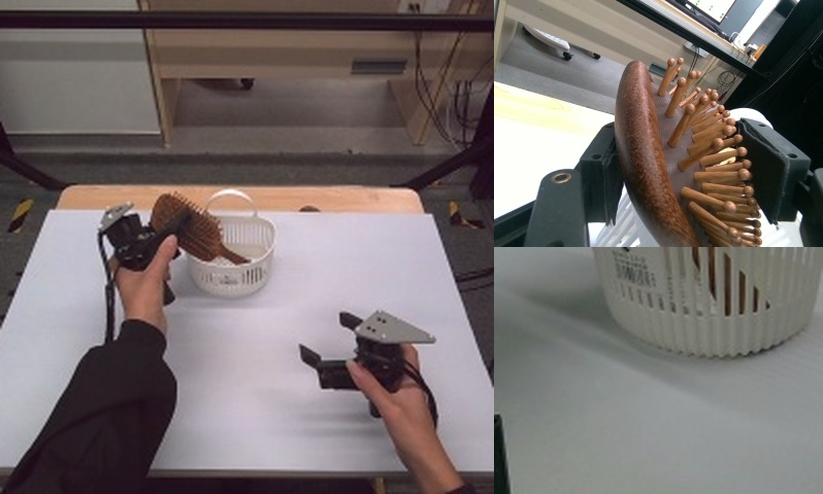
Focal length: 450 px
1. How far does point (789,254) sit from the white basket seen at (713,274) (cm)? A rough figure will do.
4
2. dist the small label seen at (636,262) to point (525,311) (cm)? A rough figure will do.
14
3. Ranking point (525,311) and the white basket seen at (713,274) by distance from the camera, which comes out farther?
point (525,311)
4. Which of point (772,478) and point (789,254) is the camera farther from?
point (789,254)
